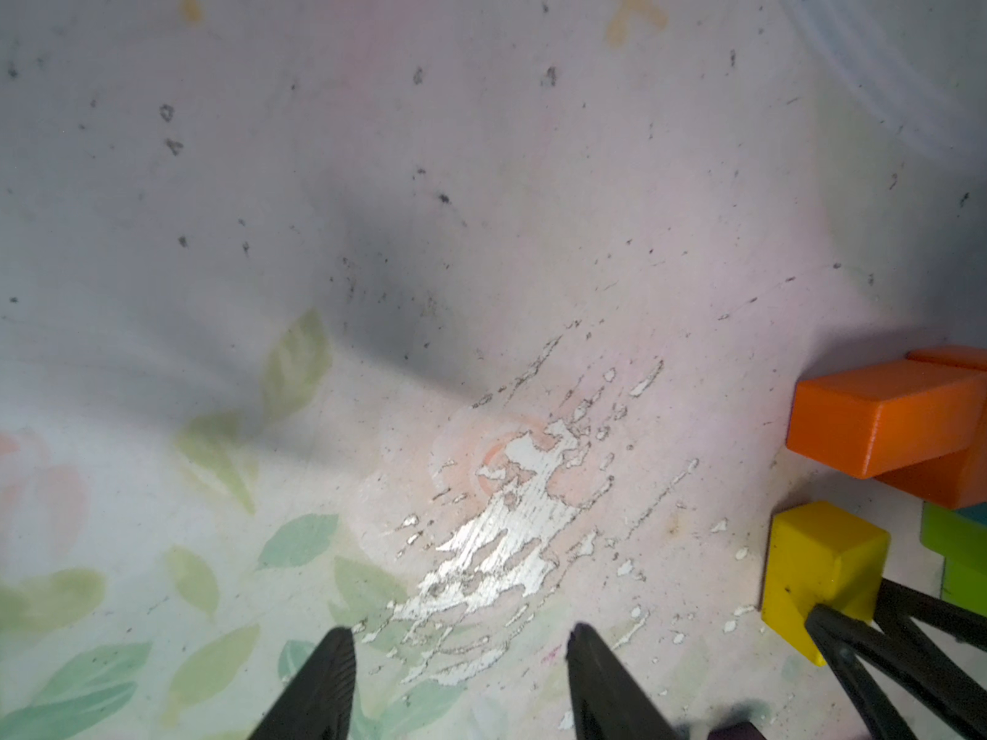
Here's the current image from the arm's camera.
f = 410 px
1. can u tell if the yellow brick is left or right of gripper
Right.
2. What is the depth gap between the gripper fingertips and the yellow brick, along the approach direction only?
2.4 inches.
